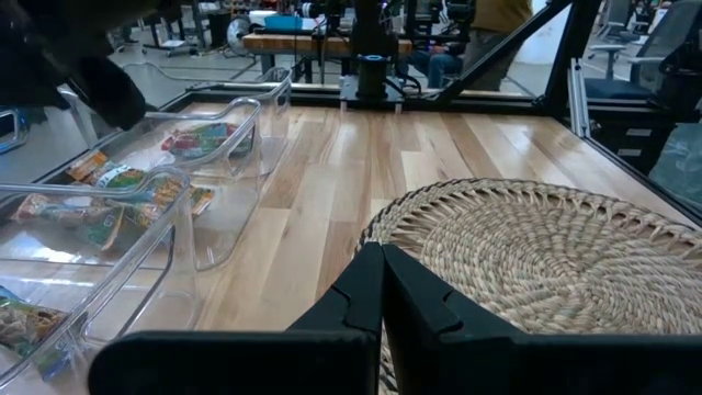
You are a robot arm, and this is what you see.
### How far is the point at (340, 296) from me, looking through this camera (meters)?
0.07m

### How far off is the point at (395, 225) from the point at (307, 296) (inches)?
5in

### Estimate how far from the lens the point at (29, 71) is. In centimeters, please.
18cm

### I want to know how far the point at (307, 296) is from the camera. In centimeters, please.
28cm

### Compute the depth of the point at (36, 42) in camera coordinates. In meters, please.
0.18m

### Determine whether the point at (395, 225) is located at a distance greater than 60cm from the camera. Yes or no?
no

